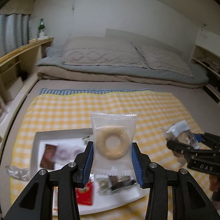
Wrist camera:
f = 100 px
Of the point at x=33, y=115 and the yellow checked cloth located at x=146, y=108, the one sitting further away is the yellow checked cloth located at x=146, y=108.
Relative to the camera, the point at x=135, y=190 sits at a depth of 0.26 meters.
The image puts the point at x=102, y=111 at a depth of 0.52 meters.
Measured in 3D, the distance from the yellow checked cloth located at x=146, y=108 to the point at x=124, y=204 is 0.49 meters.
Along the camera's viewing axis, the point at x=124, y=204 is 0.22 meters out.
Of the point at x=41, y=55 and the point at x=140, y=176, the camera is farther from the point at x=41, y=55.
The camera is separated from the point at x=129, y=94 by 0.64 meters.
